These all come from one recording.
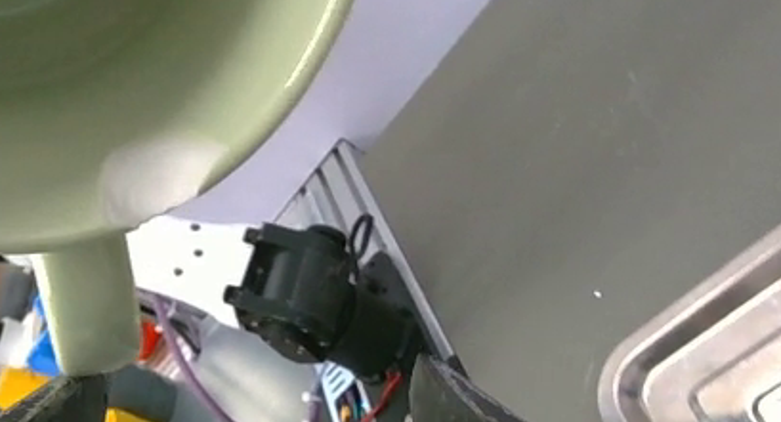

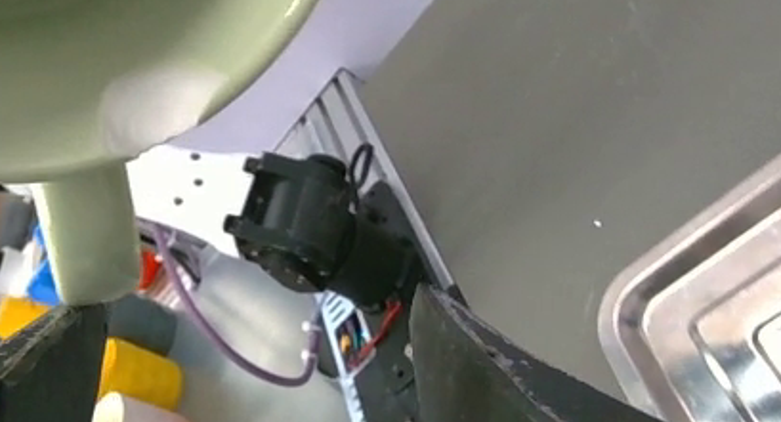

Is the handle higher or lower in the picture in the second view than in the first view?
Higher
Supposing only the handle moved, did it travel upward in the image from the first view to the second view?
Yes
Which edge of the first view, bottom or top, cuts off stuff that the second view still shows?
Bottom
